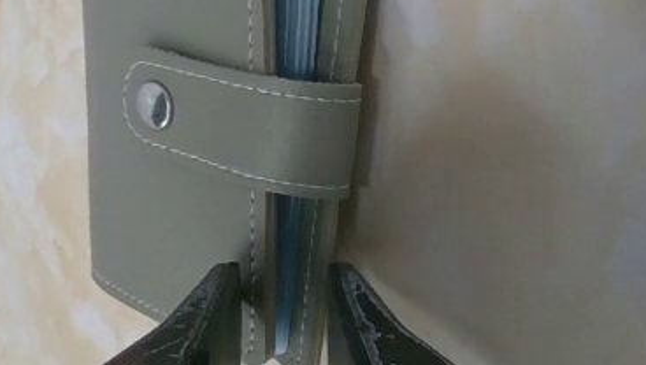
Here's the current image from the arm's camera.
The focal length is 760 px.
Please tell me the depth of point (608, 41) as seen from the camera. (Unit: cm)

11.6 cm

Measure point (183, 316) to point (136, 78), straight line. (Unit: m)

0.063 m

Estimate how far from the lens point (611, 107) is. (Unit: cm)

11.8 cm

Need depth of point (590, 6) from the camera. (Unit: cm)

11.7 cm

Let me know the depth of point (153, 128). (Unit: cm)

15.4 cm

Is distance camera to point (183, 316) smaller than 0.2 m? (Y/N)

Y

